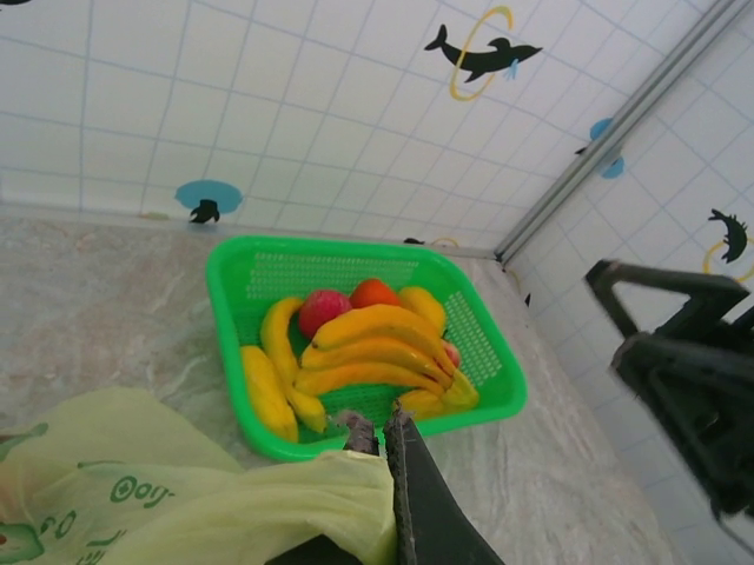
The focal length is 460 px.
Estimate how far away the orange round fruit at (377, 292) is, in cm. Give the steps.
Physical size ~ 5.6 cm
Edges: (351, 294), (393, 291)
Apparent size = sqrt((393 - 351)**2 + (294 - 291)**2) = 42 px
Depth = focal length * physical size / apparent size = 460 * 5.6 / 42 = 61.3 cm
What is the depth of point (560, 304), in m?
0.916
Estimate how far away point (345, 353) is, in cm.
50.5
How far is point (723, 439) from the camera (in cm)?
18.5
